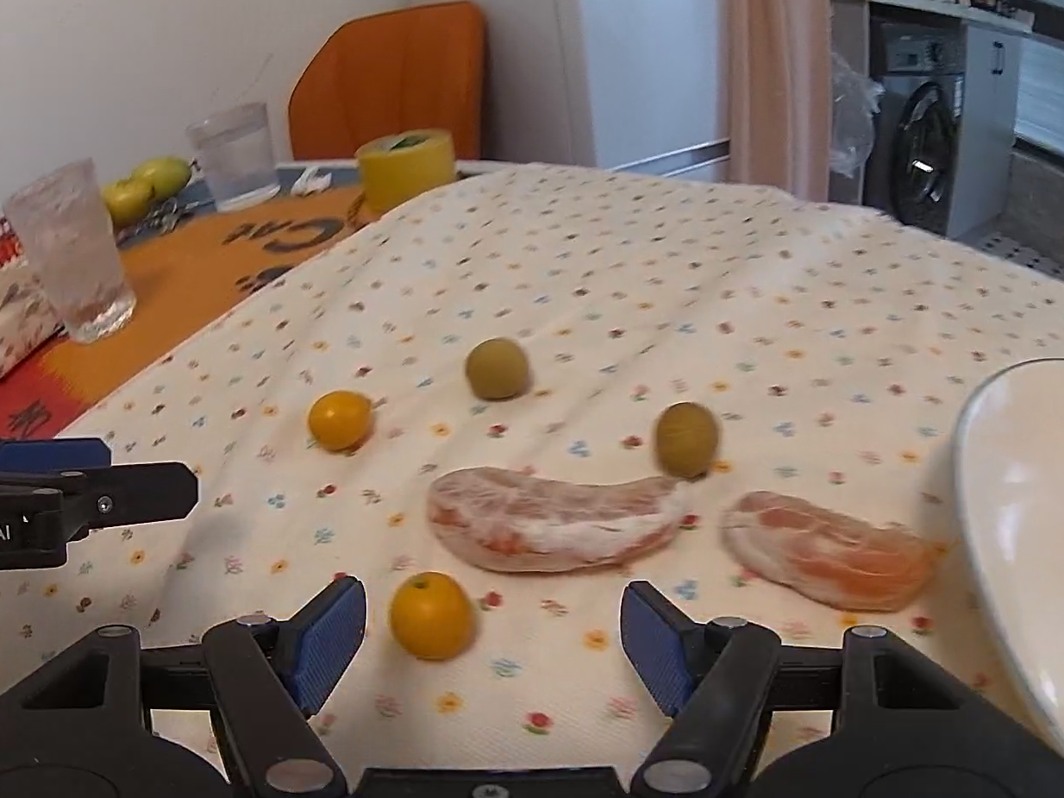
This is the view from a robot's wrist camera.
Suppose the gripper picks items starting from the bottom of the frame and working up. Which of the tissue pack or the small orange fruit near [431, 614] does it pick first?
The small orange fruit
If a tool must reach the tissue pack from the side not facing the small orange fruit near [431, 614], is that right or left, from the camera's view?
Left
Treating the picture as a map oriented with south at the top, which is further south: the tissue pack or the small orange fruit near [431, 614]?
The tissue pack
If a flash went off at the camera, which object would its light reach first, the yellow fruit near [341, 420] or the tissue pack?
The yellow fruit
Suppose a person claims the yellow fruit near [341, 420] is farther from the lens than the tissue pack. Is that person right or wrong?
Wrong
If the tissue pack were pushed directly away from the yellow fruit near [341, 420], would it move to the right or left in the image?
Left
